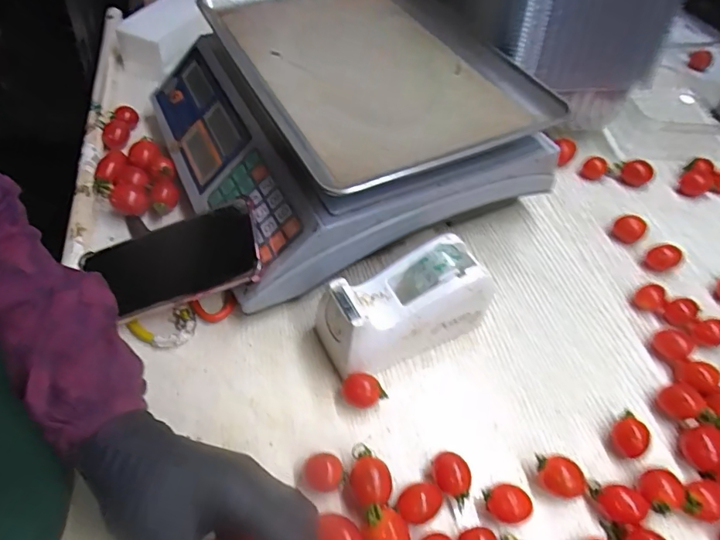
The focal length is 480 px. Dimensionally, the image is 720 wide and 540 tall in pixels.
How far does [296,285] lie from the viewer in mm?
404

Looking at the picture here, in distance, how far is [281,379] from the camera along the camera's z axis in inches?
15.24

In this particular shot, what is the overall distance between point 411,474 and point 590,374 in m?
0.174

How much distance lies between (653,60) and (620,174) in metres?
0.118

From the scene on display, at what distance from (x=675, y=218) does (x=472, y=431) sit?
13.22 inches

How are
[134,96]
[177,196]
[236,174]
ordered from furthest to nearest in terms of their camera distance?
[134,96]
[177,196]
[236,174]

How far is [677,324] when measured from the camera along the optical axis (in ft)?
1.446

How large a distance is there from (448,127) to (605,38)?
7.96 inches

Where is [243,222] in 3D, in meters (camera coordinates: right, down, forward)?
(-0.100, -0.041, 0.405)

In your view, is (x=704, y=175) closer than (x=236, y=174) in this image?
No

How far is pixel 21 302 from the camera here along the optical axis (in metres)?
0.262

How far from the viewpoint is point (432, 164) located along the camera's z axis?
374mm

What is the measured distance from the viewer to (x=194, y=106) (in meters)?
0.518

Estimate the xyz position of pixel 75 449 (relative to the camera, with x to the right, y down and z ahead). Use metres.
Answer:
(-0.148, 0.093, 0.240)

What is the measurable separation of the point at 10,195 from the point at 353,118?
0.873 feet

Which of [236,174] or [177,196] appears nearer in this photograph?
[236,174]

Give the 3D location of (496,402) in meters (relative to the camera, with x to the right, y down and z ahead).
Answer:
(0.106, 0.104, 0.388)

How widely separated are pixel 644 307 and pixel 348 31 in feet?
1.307

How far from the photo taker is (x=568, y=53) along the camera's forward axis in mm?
500

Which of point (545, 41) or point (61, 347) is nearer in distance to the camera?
point (61, 347)

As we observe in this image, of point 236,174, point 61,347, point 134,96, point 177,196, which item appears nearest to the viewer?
point 61,347

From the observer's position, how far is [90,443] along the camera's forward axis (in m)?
0.241

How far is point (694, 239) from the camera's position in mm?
504
